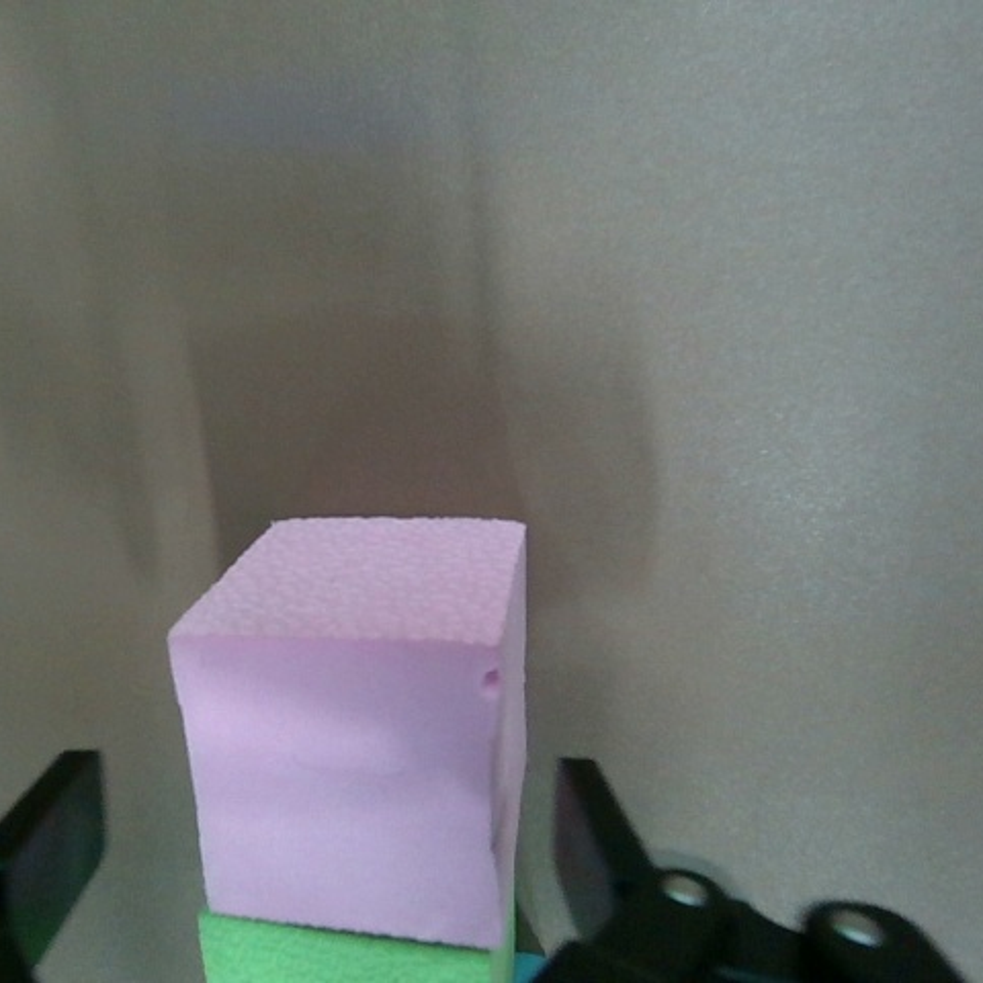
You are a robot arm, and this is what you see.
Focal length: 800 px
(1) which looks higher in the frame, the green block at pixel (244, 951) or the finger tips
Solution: the finger tips
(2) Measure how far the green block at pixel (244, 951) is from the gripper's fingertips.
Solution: 3.4 centimeters
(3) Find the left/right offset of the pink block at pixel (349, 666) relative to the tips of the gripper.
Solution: right 0.5 centimeters
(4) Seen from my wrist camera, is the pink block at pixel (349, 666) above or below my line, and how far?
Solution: up 3.7 centimeters
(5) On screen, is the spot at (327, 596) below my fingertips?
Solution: no
